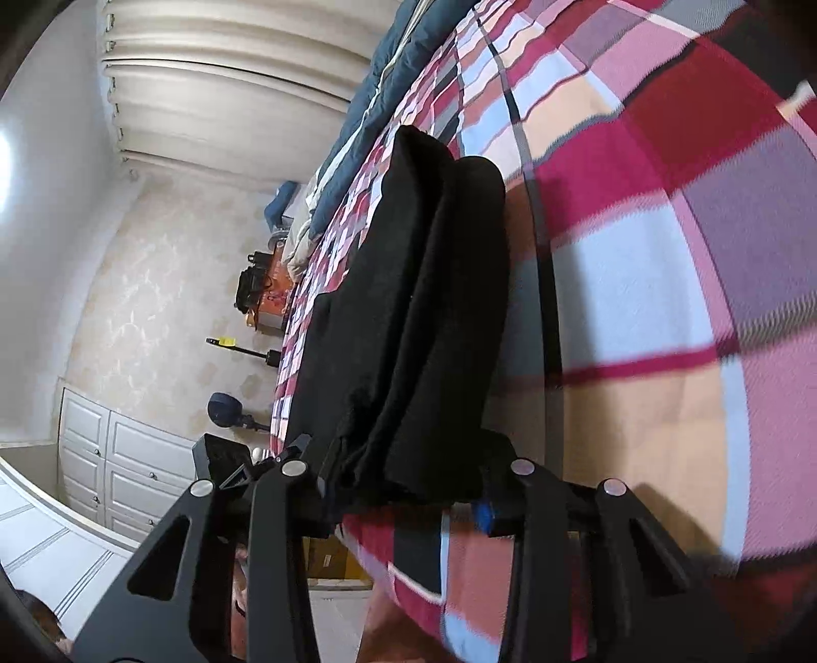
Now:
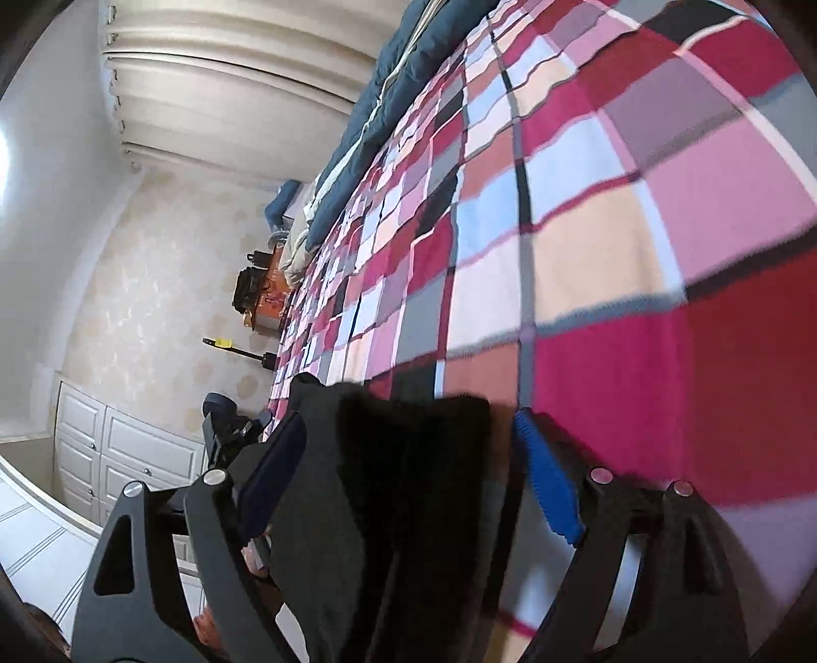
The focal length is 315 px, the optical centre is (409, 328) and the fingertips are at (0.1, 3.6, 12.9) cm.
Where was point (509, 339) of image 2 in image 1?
[515, 177]
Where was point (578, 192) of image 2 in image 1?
[548, 90]
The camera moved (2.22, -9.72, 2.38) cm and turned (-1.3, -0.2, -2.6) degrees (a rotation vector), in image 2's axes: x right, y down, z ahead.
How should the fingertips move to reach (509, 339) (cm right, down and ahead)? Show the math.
Same point in image 1: (515, 177)
Lens distortion: too large to triangulate
Depth: about 14.2 cm
Right of the camera: about 4.7 cm
Down from the camera: about 0.5 cm
Offset = (right, down, depth) - fingertips = (4.7, 0.5, 14.2) - (0.1, 3.6, 12.9) = (4.6, -3.1, 1.3) cm
Between the fingers? no
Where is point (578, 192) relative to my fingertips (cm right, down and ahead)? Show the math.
Same point in image 1: (548, 90)
Lens distortion: too large to triangulate
Depth: about 12.6 cm
Right of the camera: about 8.2 cm
Down from the camera: about -6.6 cm
Offset = (right, down, depth) - fingertips = (8.2, -6.6, 12.6) - (0.1, 3.6, 12.9) = (8.1, -10.2, -0.3) cm
Between the fingers? no
